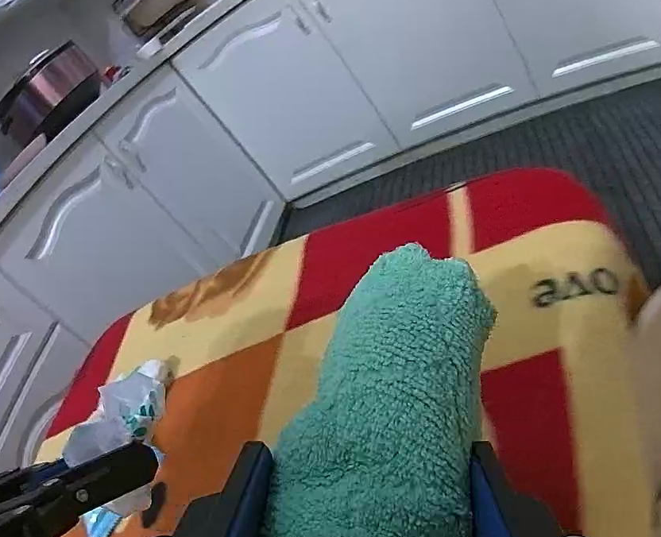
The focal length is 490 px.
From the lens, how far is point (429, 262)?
141 millimetres

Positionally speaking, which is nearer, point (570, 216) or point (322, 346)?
point (570, 216)

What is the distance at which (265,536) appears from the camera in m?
0.096

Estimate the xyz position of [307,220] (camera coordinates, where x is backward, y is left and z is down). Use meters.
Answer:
(-1.654, 0.079, -0.163)

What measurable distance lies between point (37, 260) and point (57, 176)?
0.692 feet

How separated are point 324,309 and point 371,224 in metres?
0.083

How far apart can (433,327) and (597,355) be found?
0.380ft

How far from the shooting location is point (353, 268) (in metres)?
0.345

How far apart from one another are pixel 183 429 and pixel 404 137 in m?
1.300

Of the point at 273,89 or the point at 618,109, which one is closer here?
the point at 618,109

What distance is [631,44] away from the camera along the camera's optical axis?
1085 mm

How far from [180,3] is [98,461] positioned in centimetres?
193.5

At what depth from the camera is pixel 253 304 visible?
1.283 feet

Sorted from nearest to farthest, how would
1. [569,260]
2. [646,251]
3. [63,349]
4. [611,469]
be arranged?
1. [611,469]
2. [569,260]
3. [646,251]
4. [63,349]

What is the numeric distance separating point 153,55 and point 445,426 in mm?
1527

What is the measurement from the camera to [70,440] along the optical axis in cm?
18.2

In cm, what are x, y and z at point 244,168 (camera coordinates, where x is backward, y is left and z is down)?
(-158.4, 28.4, -33.2)

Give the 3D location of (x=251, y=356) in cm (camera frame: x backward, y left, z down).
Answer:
(-34.2, 5.7, 6.2)

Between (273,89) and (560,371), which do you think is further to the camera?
(273,89)

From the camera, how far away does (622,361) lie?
18.6 centimetres

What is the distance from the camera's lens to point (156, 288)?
3.706ft

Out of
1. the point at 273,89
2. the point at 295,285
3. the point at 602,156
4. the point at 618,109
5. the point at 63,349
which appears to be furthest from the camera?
the point at 273,89

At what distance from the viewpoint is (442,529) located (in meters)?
0.090
